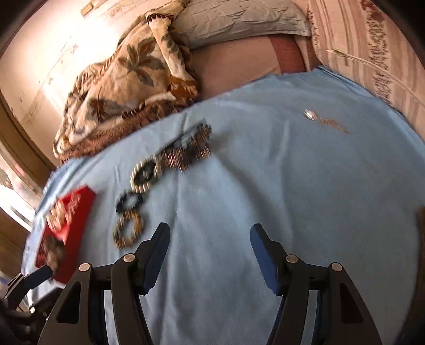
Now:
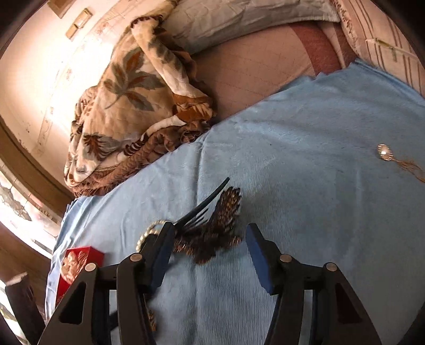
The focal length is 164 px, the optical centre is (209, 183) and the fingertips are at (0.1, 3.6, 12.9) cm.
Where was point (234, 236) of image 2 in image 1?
[206, 151]
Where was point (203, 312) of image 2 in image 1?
[182, 201]
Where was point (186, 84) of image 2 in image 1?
[183, 70]
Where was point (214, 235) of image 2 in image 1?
[194, 147]
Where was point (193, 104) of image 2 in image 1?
[184, 85]
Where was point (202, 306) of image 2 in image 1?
[181, 198]
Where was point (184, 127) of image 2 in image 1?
[174, 101]
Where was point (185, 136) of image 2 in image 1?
[174, 108]
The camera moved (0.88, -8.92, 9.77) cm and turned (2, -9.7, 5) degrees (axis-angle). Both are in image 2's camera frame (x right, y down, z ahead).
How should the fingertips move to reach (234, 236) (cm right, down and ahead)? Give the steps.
Same point in image 1: (206, 151)
Lens distortion: small
Without the rotation = (206, 151) rotated by (-2, 9.7, -5) degrees = (231, 156)
Shift in y = 156 - 236 = -80 px
Pixels from centre = 156 - 183 = -27 px
Depth = (focal length × move down - pixels from centre × move ahead) / shift = (164 × (-8.92) - (-27) × 9.77) / (-80) = (-1462.88 - (-263.79)) / (-80) = -1199.09 / (-80) = 15.0 cm
Right of the camera ≈ 2.3 cm
Down from the camera ≈ 5.1 cm
From the fingertips = (right, down, depth) - fingertips = (2.3, 5.1, 15.0) - (0.1, 3.6, 12.9) = (2.2, 1.5, 2.1) cm
Between the fingers? no
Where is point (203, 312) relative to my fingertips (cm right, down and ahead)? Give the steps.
Same point in image 1: (182, 201)
Lens distortion: too large to triangulate
Depth ≈ 12.0 cm
Right of the camera ≈ -0.6 cm
Down from the camera ≈ 12.3 cm
From the fingertips = (right, down, depth) - fingertips = (-0.6, 12.3, 12.0) - (0.1, 3.6, 12.9) = (-0.7, 8.7, -0.9) cm
Between the fingers? no
